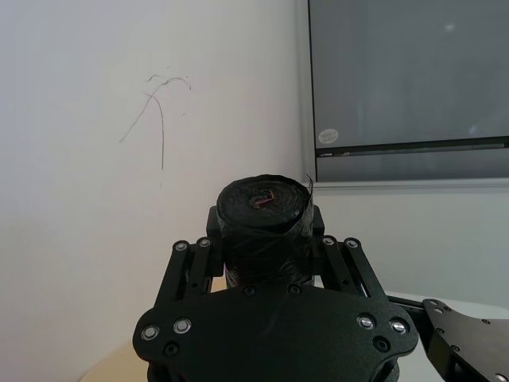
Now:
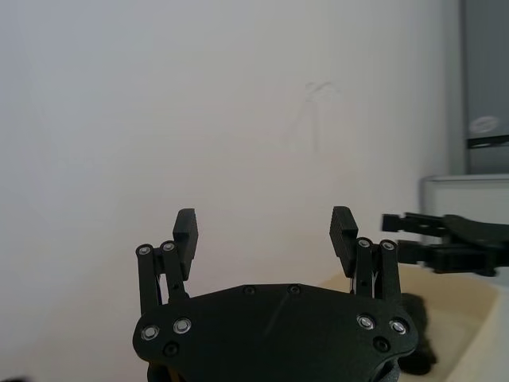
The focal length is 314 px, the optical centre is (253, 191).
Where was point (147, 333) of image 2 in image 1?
on the gripper
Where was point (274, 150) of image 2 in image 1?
[104, 154]
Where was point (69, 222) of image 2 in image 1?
out of view
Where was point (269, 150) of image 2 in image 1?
[95, 153]
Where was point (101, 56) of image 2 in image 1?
out of view
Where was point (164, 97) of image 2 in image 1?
out of view
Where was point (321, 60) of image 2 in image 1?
[169, 49]
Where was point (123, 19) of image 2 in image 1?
out of view
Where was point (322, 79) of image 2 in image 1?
[170, 71]
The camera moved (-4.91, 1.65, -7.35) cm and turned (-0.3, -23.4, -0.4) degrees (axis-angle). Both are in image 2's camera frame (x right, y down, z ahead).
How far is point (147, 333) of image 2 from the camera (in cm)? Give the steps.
Match in image 1: it moves with the camera, so can't triangulate
Estimated depth ≈ 11.0 cm
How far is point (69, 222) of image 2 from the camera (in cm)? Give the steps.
Match in image 1: out of view, so can't triangulate
Estimated depth ≈ 30.4 cm
